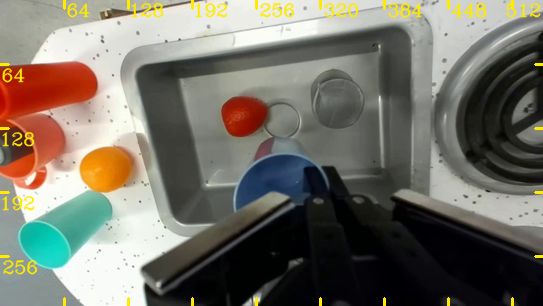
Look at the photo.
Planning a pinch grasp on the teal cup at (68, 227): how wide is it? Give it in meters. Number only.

0.04

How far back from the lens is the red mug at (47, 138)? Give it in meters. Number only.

0.28

